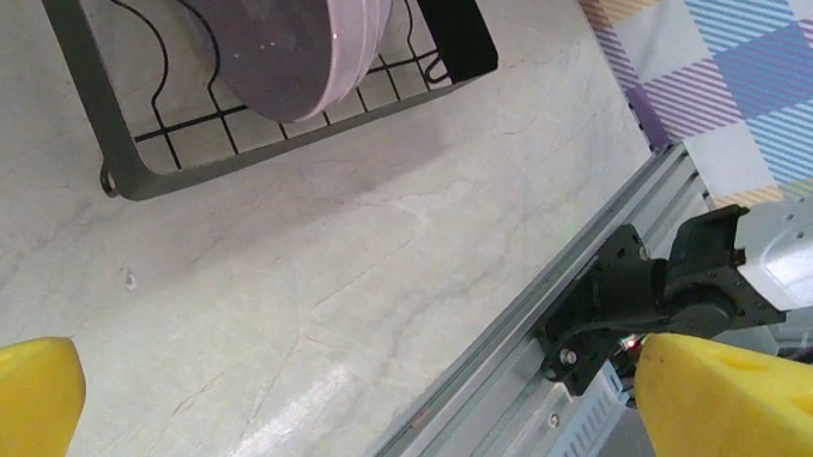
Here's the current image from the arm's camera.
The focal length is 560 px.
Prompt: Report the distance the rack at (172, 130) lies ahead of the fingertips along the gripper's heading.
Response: Approximately 23 centimetres.

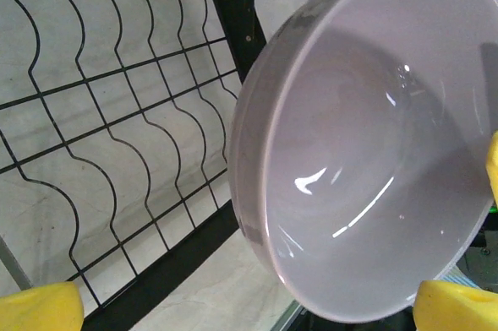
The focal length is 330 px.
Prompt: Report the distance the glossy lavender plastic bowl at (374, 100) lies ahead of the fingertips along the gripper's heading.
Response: Approximately 11 centimetres.

